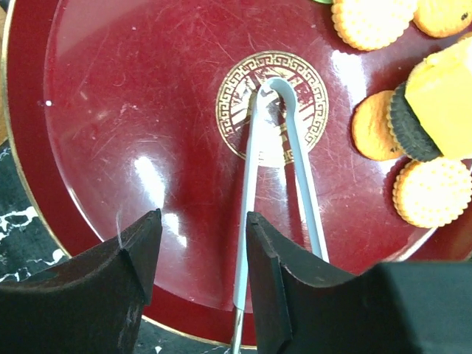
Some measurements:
Suppose the lens faces south horizontally: is the round yellow biscuit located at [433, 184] more to the east or west of the image centre? west
With pixel columns counted from the left edge, is the centre column minus the round yellow biscuit's column positive or negative? negative
